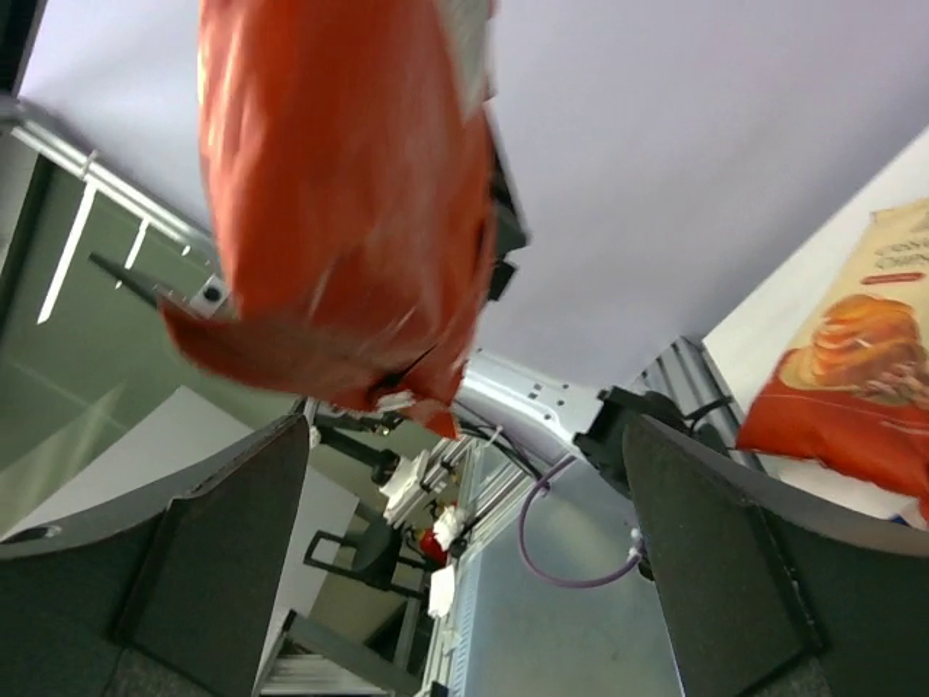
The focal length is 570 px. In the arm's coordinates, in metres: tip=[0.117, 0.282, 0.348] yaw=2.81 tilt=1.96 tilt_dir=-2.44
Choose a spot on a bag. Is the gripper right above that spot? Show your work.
Bag: at (844, 402)
Spot straight below the gripper: below the picture
Error right in the picture ~ 0.116 m
Error up in the picture ~ 0.269 m
Picture right, in the arm's axes = (cos(yaw), sin(yaw)) = (cos(2.81), sin(2.81)) = (-0.946, 0.326)
Picture up, in the arm's axes = (-sin(yaw), cos(yaw)) = (-0.326, -0.946)
Move = error right * picture right + error up * picture up = 0.116 * (-0.946, 0.326) + 0.269 * (-0.326, -0.946) = (-0.197, -0.217) m
New position = tip + move = (0.117, 0.282) + (-0.197, -0.217) = (-0.080, 0.065) m
Distance to move = sqrt((-0.197)**2 + (-0.217)**2) = 0.293 m
Lined up (within 0.02 m)? 0.293 >= 0.02, so no
